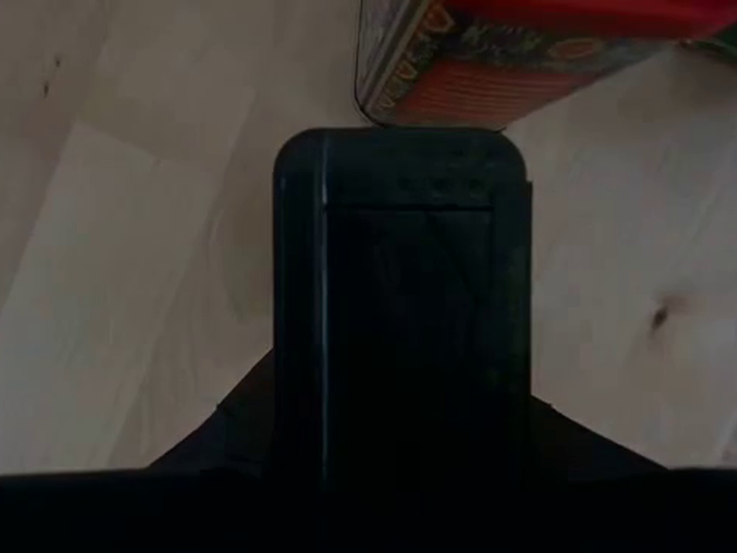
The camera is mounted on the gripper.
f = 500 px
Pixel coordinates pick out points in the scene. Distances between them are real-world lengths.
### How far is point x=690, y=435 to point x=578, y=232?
~75 mm

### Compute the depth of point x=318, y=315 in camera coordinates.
~63 mm

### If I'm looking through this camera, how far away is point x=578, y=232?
~152 mm

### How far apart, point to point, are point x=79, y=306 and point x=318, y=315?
~102 mm

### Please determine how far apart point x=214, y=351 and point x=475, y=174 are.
~100 mm

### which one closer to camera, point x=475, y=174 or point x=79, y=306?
Point x=475, y=174

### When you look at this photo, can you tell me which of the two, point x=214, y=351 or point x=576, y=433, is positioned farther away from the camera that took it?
Point x=214, y=351

